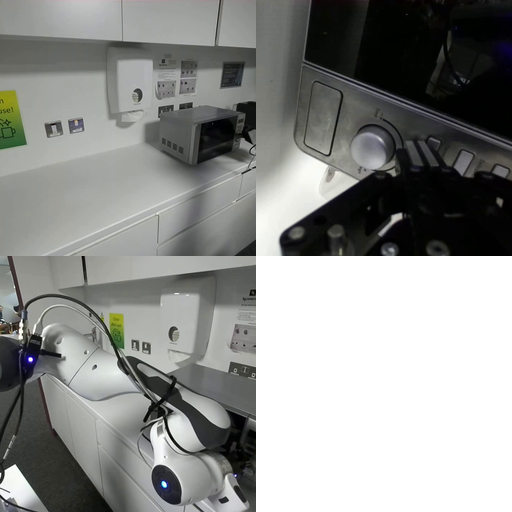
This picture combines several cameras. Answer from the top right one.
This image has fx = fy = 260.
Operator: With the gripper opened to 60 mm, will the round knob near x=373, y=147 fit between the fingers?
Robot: yes
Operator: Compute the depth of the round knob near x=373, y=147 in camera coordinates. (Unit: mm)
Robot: 185 mm
